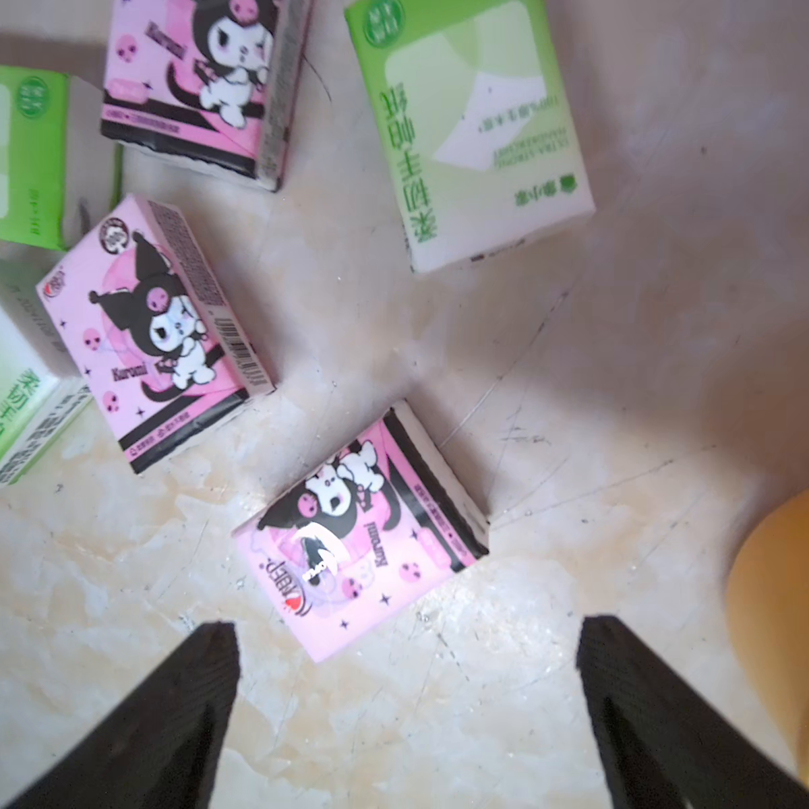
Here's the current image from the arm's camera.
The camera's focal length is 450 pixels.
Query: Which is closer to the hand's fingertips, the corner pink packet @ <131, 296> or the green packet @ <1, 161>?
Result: The corner pink packet sits closer.
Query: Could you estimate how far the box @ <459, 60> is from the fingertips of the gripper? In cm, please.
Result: 14.0 cm in a straight line.
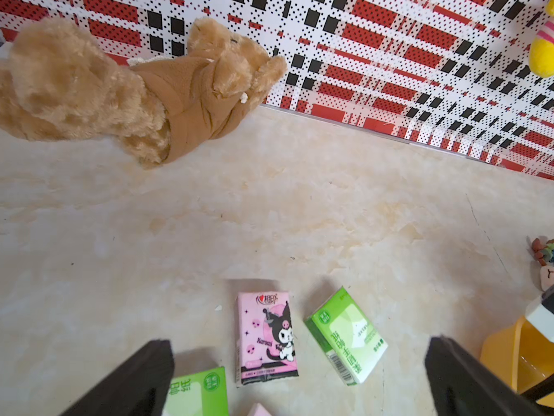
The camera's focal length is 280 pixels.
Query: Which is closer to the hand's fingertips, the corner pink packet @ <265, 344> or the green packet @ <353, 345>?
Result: The corner pink packet sits closer.
